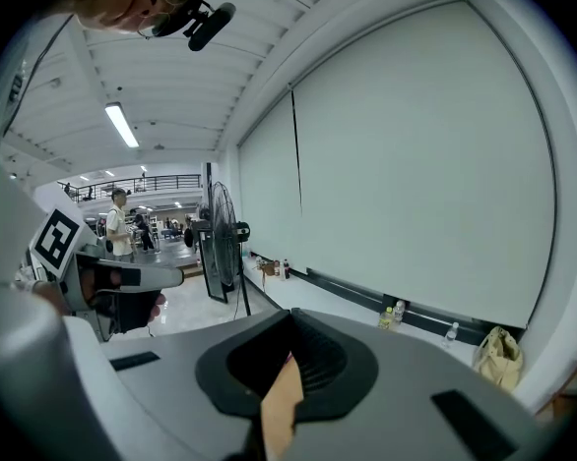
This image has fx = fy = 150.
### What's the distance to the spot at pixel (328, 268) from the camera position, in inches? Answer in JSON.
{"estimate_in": 48.6}

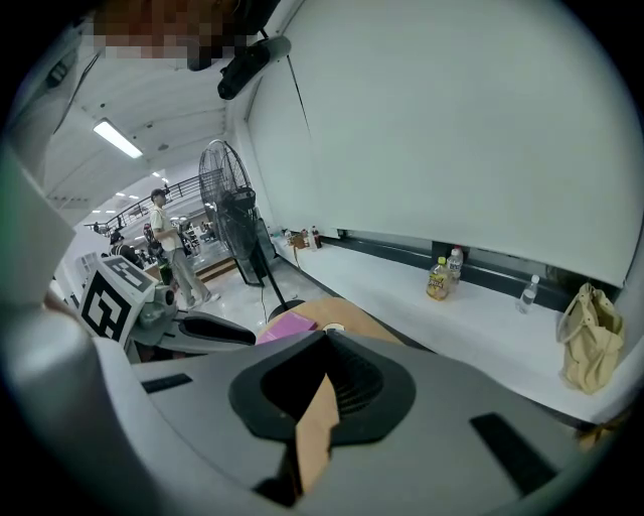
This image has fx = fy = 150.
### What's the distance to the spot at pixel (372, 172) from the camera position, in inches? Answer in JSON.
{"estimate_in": 29.8}

